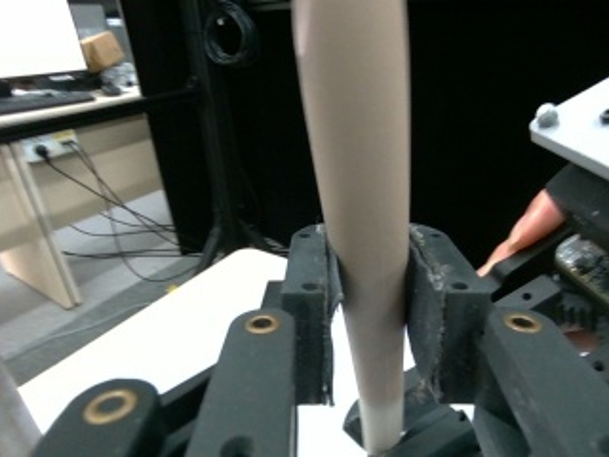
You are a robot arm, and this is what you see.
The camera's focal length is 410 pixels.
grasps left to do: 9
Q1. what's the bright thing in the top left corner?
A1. it looks like a computer monitor with a white screen.

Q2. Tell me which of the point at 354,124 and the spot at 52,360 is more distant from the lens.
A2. The spot at 52,360

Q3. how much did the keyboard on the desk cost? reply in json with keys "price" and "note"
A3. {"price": null, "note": "can't tell the price from a photo"}

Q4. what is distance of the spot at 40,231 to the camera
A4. 1.41 metres

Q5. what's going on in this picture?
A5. a black robot gripper is holding a long, smooth beige object upright over a white surface, with a desk and some cables in the background.

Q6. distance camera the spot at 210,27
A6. 1.16 metres

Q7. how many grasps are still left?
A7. 9 grasps left

